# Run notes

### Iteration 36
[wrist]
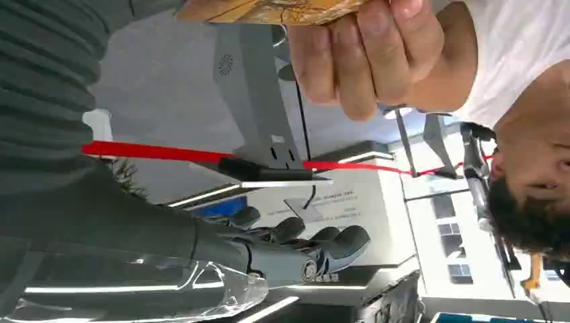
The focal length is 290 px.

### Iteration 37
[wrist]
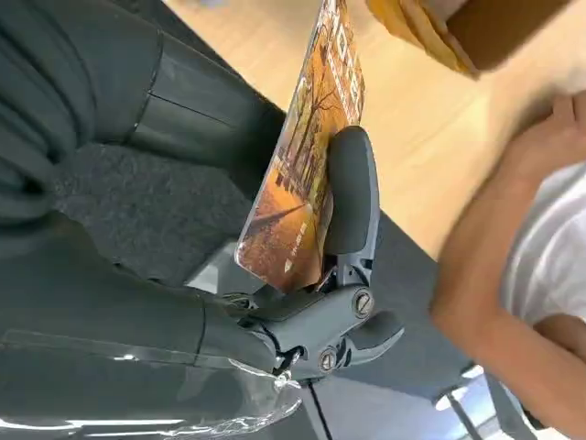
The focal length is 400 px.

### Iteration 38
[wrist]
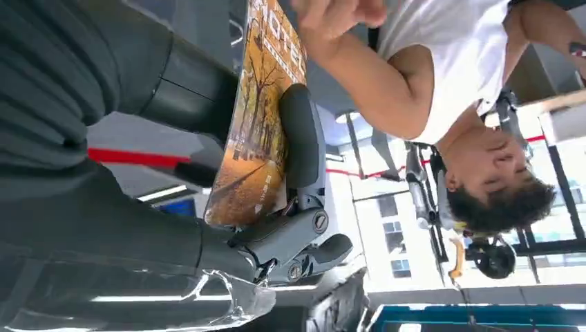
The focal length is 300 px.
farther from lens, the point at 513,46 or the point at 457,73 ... the point at 513,46
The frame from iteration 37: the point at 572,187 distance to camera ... 66.4 centimetres
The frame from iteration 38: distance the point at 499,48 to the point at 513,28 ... 18.8 centimetres
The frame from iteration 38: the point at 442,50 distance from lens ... 64.4 centimetres
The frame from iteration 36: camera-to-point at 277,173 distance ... 101.3 centimetres
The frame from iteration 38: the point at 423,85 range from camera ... 65.5 centimetres
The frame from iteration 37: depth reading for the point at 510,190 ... 47.4 centimetres
